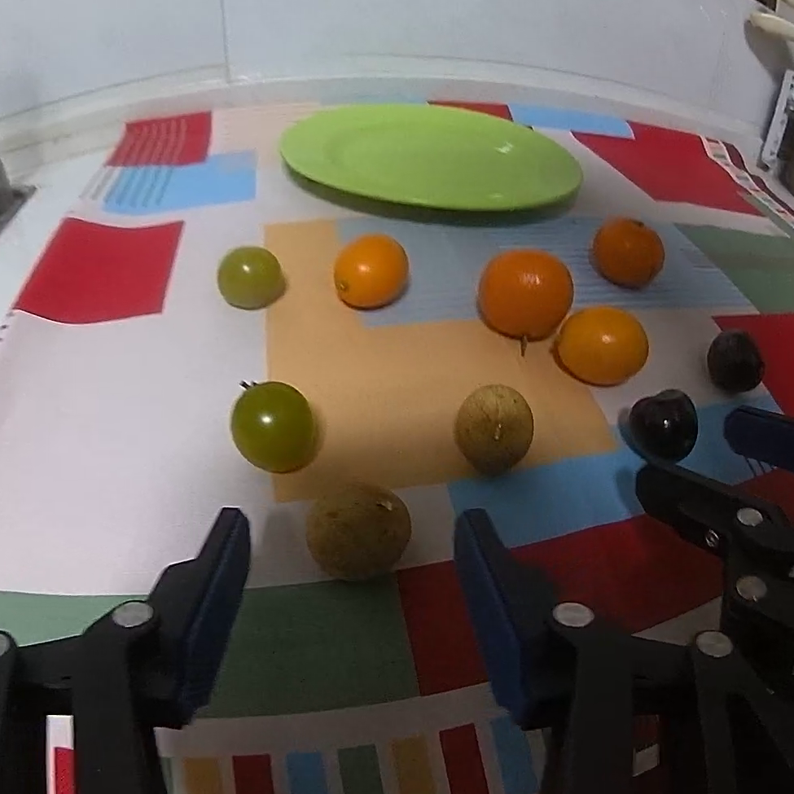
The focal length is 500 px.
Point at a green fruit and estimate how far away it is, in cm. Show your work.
Pixel: (274, 429)
Edge pixels: (272, 381), (272, 471)
Apparent size = 471 - 381 = 90 px
Physical size ≈ 2.8 cm
Distance from the camera = focal length * physical size / apparent size = 500 * 2.8 / 90 = 15.6 cm
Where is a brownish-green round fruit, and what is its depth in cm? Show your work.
Pixel: (359, 528)
Edge pixels: (306, 532), (410, 532)
Apparent size = 410 - 306 = 104 px
Physical size ≈ 2.8 cm
Distance from the camera = focal length * physical size / apparent size = 500 * 2.8 / 104 = 13.5 cm
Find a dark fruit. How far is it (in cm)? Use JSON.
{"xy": [734, 363], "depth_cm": 17.8}
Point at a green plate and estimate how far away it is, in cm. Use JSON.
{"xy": [396, 153], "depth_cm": 35.2}
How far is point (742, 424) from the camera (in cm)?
14.7
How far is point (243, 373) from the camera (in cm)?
19.6
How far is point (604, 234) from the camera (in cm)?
23.6
